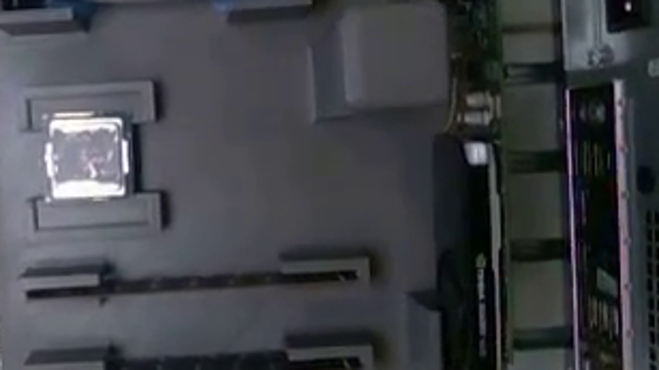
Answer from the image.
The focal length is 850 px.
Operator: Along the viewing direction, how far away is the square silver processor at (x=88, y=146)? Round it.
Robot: The camera is 35 centimetres from the square silver processor at (x=88, y=146).
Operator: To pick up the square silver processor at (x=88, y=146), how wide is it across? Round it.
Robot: Somewhere near 3 centimetres.
